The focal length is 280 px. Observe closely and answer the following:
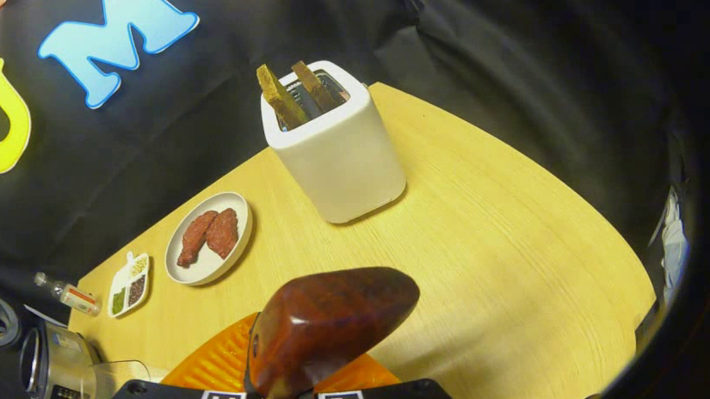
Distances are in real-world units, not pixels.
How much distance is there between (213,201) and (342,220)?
293 mm

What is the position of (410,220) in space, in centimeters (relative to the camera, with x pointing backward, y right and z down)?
(-32.7, 6.8, 2.8)

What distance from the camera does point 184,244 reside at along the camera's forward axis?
43.6 centimetres

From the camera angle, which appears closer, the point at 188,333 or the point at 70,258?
the point at 188,333

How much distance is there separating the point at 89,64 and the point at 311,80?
584 mm

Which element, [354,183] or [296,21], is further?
[296,21]

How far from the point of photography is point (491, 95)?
1.979ft

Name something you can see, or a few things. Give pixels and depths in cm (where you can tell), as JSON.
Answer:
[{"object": "wooden spoon", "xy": [324, 326], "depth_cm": 5.5}, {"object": "plate", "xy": [209, 238], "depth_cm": 41.7}, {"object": "dish", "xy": [128, 284], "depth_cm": 42.2}, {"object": "open rice cooker", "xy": [53, 371]}, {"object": "chopstick holder", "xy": [332, 148], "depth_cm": 26.3}]

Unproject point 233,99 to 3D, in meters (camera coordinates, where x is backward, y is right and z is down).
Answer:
(-0.576, -0.276, -0.278)

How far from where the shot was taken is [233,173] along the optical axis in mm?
577

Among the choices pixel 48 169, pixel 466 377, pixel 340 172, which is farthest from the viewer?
pixel 48 169

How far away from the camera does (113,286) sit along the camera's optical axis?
0.437 m

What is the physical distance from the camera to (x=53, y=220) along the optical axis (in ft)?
1.398

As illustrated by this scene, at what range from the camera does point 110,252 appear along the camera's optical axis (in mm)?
583

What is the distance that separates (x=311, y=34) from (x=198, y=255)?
25.17 inches

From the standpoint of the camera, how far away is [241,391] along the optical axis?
64 mm

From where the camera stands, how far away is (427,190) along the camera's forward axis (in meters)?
0.347

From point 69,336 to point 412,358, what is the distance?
0.625 metres
